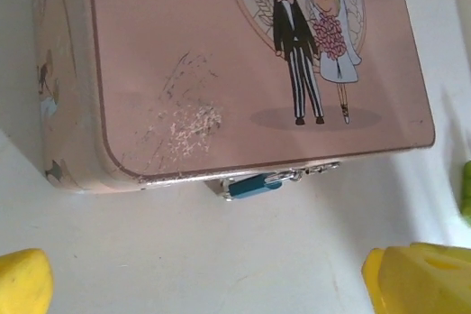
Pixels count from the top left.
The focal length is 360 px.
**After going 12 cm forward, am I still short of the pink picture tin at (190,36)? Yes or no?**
no

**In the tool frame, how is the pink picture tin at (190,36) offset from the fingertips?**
left 0.9 cm, up 4.5 cm and forward 7.6 cm

